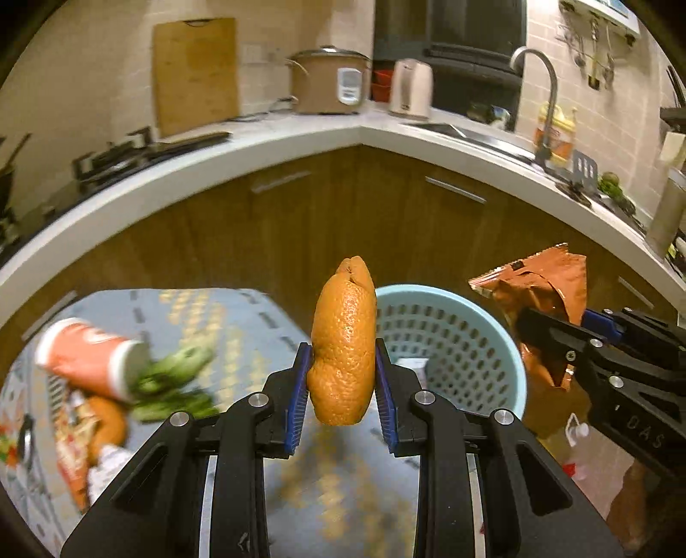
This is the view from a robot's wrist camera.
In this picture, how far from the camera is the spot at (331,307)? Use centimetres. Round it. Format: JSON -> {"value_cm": 11}
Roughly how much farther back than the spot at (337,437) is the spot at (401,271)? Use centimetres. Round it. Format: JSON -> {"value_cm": 57}
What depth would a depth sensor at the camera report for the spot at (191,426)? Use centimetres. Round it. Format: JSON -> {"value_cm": 6}
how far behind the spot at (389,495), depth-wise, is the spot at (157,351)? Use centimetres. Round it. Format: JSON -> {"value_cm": 6}
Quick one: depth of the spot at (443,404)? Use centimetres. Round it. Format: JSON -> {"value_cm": 7}
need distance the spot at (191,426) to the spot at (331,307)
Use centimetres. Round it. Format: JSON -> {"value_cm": 7}
